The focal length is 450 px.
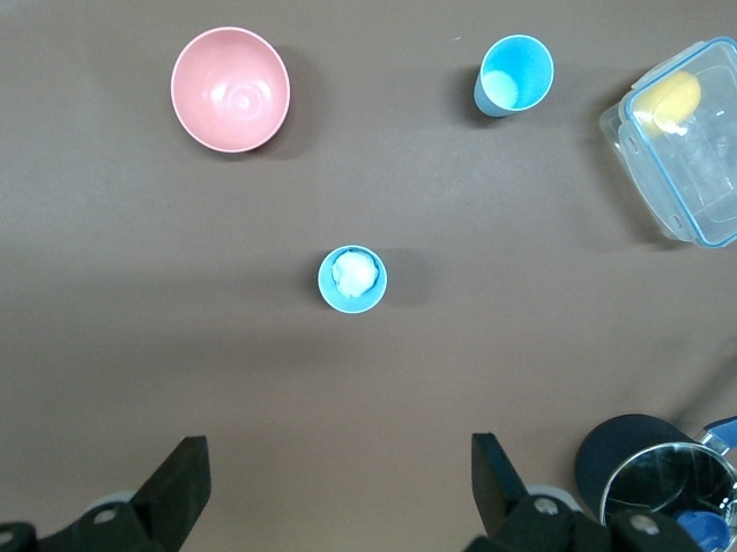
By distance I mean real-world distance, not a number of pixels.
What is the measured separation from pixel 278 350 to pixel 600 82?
20.75 inches

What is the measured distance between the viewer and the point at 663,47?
21.04 inches

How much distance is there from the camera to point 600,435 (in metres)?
0.588

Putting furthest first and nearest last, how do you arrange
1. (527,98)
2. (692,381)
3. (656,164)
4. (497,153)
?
(692,381) > (497,153) > (527,98) > (656,164)

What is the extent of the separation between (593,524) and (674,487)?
0.632 metres

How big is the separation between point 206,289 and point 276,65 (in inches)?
11.40

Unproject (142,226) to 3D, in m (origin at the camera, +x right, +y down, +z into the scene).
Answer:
(-0.291, -0.063, 0.576)

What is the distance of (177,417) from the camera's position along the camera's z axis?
610 mm

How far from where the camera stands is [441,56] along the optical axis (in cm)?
54.1

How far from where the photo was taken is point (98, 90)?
0.554 metres

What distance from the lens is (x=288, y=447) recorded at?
613 mm

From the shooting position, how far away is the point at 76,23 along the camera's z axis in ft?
1.782

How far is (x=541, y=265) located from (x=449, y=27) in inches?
12.37

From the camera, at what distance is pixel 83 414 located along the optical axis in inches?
24.03

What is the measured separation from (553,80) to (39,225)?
0.677 meters

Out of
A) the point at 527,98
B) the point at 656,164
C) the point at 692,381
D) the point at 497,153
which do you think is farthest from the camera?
the point at 692,381

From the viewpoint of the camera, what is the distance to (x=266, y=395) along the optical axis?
0.604m

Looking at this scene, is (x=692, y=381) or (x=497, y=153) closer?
(x=497, y=153)

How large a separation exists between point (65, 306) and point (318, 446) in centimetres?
38.6

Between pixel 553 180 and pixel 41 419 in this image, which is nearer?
pixel 553 180

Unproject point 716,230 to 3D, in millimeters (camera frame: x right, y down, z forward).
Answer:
(394, -52, 499)

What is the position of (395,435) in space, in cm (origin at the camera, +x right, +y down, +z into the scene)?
(3.7, 21.9, 60.9)

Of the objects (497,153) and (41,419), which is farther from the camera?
(41,419)
